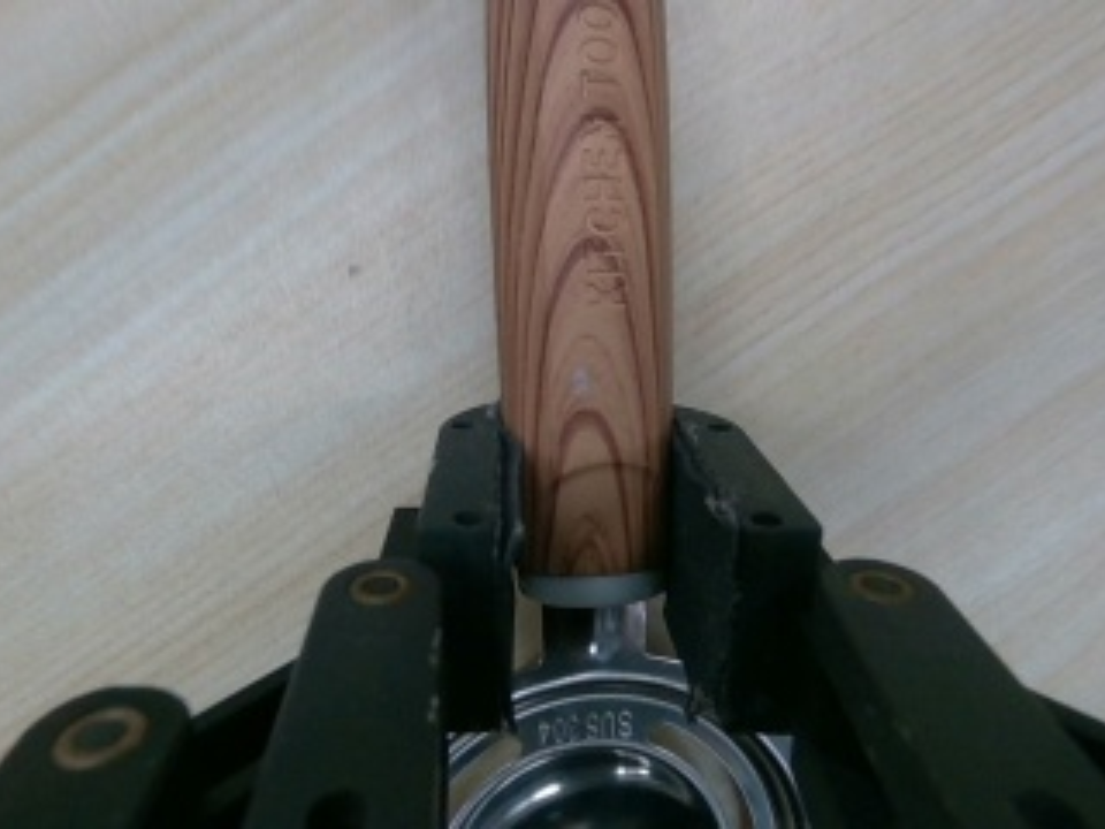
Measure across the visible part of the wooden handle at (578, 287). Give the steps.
True size ≈ 2.1 cm
Opposite edges: (495, 289), (667, 286)
Size in the image = √((667 - 495)² + (289 - 286)²) = 172 px
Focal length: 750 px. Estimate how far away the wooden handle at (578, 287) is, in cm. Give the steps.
Distance = focal length × true size / size in the image = 750 × 2.1 / 172 = 9.2 cm
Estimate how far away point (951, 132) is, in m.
0.128
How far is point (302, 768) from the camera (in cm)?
5.1
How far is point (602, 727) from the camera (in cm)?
8.8
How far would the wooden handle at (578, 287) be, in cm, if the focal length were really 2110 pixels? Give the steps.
Distance = focal length × true size / size in the image = 2110 × 2.1 / 172 = 25.8 cm
